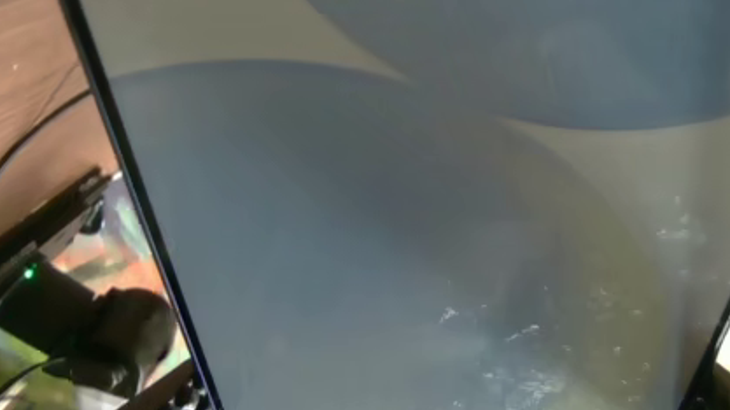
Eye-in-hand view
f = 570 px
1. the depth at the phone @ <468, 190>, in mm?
66 millimeters.
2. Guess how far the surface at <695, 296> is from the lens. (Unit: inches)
2.8 inches.
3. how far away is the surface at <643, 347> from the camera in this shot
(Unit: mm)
76 millimeters.
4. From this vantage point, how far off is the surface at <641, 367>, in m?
0.079 meters.
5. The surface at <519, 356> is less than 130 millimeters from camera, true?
Yes.
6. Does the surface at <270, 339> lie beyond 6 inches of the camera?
No.
